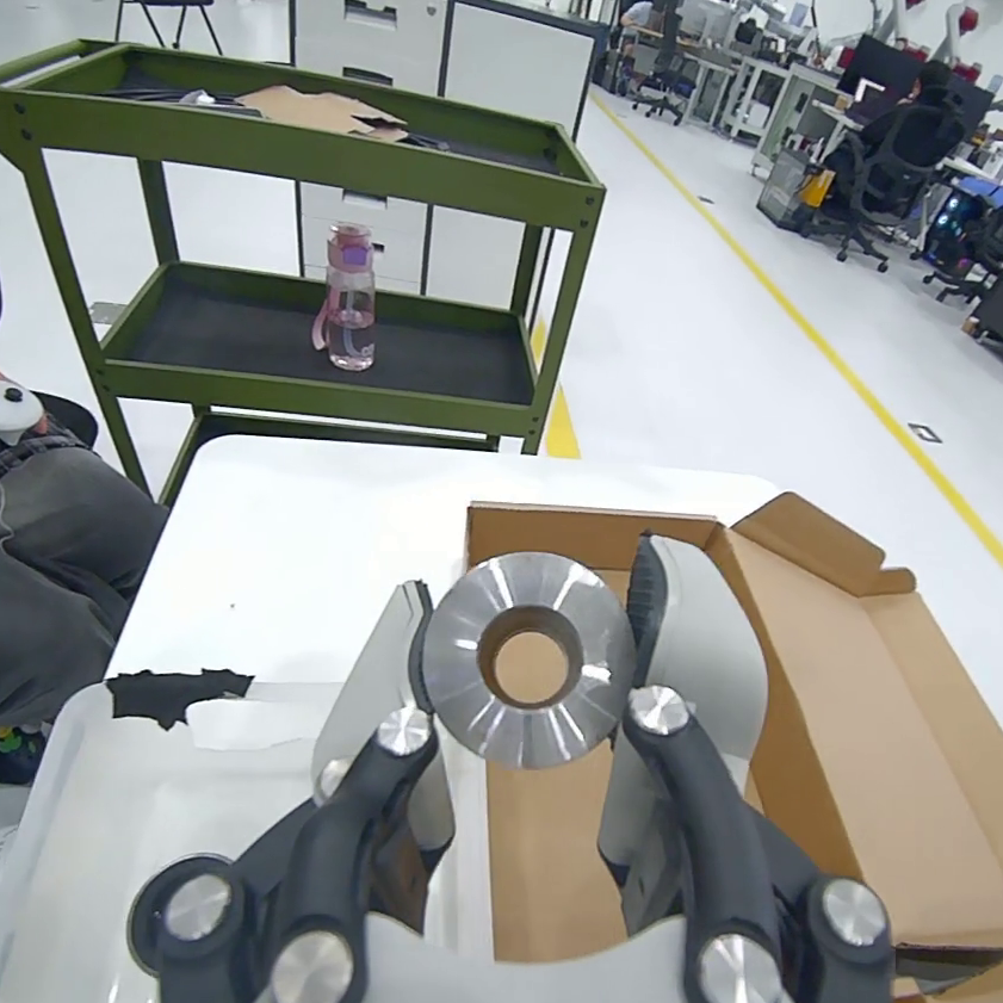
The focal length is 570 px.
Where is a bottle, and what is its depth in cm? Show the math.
Location: (346, 326)
Edges: (344, 223), (344, 369)
Apparent size = 369 − 223 = 146 px
Physical size ≈ 22.0 cm
Distance from the camera = focal length × physical size ÷ apparent size = 570 × 22.0 ÷ 146 = 85.9 cm
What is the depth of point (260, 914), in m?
0.072
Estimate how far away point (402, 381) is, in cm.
96.5
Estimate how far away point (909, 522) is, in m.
1.754
